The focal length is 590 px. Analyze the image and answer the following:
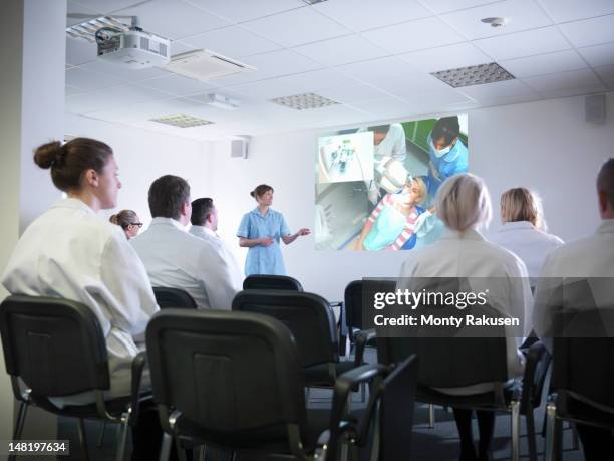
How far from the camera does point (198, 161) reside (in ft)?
28.9

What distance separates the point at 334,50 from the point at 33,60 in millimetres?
2638

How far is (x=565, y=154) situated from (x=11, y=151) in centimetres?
532

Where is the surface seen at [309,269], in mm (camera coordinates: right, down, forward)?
(33, 519, 7832)

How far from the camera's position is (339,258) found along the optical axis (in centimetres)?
756

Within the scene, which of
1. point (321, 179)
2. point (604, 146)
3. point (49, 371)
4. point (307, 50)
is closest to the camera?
point (49, 371)

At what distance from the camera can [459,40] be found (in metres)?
4.51

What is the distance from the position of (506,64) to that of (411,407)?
384 cm

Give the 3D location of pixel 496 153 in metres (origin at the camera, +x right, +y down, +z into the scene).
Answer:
(2.09, -0.85, 6.51)

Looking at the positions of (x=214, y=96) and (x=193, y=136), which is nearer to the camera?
(x=214, y=96)

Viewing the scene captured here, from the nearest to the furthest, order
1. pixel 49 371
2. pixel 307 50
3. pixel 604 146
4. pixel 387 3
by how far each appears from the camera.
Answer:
1. pixel 49 371
2. pixel 387 3
3. pixel 307 50
4. pixel 604 146

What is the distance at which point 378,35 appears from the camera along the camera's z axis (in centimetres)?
441

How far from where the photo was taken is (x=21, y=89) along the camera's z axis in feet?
8.68

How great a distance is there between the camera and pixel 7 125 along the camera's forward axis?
8.75 ft

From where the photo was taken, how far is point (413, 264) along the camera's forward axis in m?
2.27

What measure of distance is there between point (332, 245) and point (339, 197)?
2.07 ft

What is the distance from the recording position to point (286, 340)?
1.37m

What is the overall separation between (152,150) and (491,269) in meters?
6.74

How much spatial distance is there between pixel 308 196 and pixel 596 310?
616 centimetres

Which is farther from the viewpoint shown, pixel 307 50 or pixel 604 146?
pixel 604 146

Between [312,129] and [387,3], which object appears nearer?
[387,3]

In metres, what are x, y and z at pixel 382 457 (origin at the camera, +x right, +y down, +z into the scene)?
(0.24, 0.71, 1.85)

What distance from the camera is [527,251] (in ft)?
10.5
